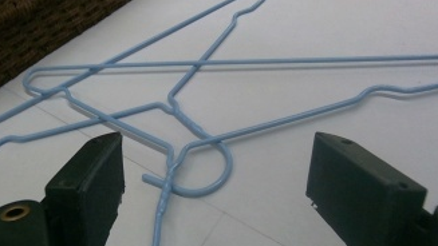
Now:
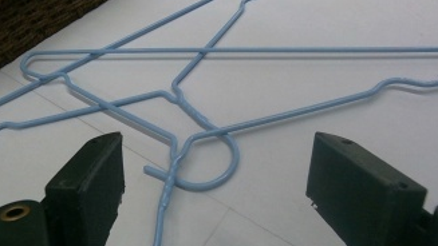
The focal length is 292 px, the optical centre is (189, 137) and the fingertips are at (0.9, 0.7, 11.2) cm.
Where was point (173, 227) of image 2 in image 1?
[170, 232]
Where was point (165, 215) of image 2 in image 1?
[163, 220]
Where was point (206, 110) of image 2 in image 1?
[201, 120]
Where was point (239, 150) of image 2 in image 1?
[232, 157]
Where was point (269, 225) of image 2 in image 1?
[263, 227]
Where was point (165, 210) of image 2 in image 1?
[162, 215]
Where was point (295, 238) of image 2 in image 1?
[287, 240]
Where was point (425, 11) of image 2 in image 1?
[406, 21]
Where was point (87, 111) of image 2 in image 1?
[88, 123]
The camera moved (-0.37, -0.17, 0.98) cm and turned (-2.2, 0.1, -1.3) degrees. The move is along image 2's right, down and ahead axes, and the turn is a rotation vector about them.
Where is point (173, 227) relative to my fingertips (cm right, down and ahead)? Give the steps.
Match in image 1: (170, 232)
Lens distortion: small
Corrected for the turn = (170, 232) rotated by (2.2, -0.1, 1.3) degrees = (168, 219)
Shift in y = 219 - 227 = -8 px, too small to triangulate
Depth ≈ 16.8 cm
Right of the camera = (x - centre x) · depth / focal length = (173 - 189) · 16.8 / 292 = -0.9 cm
Down from the camera = (y - centre y) · depth / focal length = (227 - 137) · 16.8 / 292 = 5.2 cm
Offset = (right, down, depth) - fingertips = (-0.9, 5.2, 16.8) - (0.9, 0.7, 11.2) = (-1.8, 4.5, 5.6) cm
Between the fingers? no
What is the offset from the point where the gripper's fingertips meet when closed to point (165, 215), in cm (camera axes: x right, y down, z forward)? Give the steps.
Match in image 1: (163, 220)
Lens distortion: small
Corrected for the turn = (163, 220) rotated by (2.2, -0.1, 1.3) degrees = (161, 207)
Shift in y = 207 - 215 = -8 px, too small to triangulate
Depth ≈ 17.5 cm
Right of the camera = (x - centre x) · depth / focal length = (165 - 189) · 17.5 / 292 = -1.4 cm
Down from the camera = (y - centre y) · depth / focal length = (215 - 137) · 17.5 / 292 = 4.7 cm
Offset = (right, down, depth) - fingertips = (-1.4, 4.7, 17.5) - (0.9, 0.7, 11.2) = (-2.3, 4.0, 6.3) cm
Between the fingers? no
